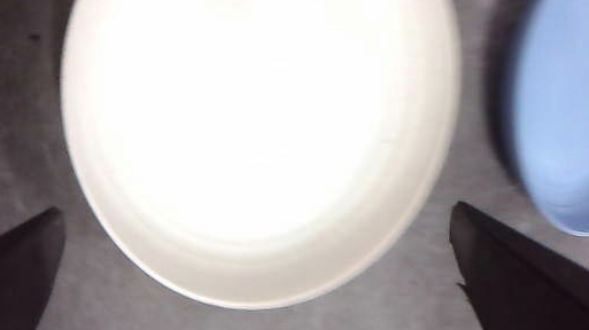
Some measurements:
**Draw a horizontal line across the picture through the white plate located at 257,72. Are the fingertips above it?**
No.

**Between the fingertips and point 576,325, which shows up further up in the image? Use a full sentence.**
The fingertips are further up in the image.

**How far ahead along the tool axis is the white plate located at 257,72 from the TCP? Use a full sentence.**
Counting only the direction the gripper points, the white plate located at 257,72 is ahead of the jaw tips by 138 millimetres.

